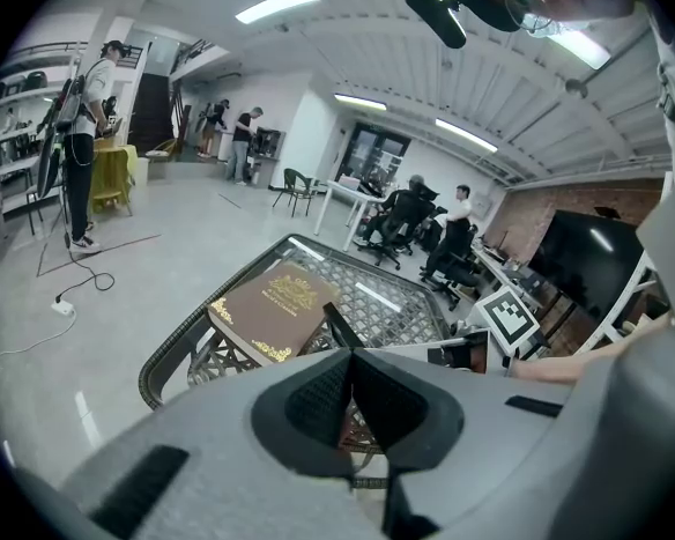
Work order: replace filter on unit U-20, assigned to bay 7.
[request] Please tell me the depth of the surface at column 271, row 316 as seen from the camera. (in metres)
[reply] approx. 0.26 m
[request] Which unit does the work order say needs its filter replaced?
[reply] The work order says unit U-20 needs its filter replaced.
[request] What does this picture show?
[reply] A wide-angle view from a gripper shows a brown book with gold decoration on a glass-topped woven table, in a large white room with several people in the background.
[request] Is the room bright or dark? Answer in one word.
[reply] Bright
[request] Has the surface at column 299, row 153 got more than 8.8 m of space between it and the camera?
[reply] no
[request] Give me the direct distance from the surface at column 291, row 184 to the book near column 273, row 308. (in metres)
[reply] approx. 2.80 m
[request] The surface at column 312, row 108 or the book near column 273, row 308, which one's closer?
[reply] the book near column 273, row 308
